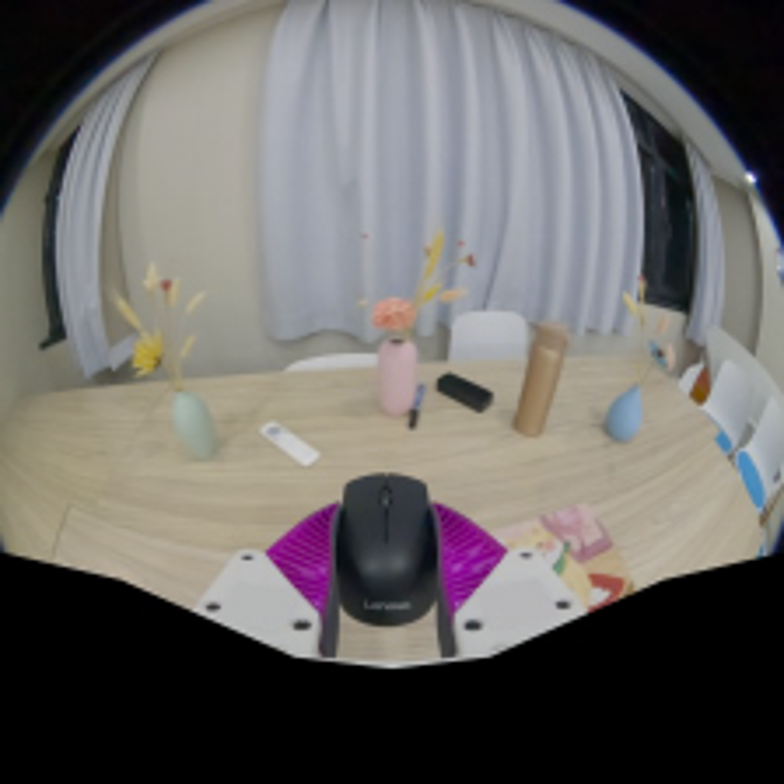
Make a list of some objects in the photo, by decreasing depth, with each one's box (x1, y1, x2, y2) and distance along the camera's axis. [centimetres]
1. white chair: [448, 312, 532, 360], 113.6 cm
2. white chair: [284, 354, 378, 371], 79.6 cm
3. black case: [438, 374, 494, 413], 61.0 cm
4. pink vase: [378, 340, 416, 416], 52.8 cm
5. white remote control: [259, 420, 318, 466], 51.4 cm
6. brown bottle: [514, 322, 567, 438], 48.3 cm
7. blue vase: [606, 385, 640, 441], 47.4 cm
8. light green vase: [172, 392, 217, 458], 41.3 cm
9. yellow flower: [133, 332, 164, 378], 35.0 cm

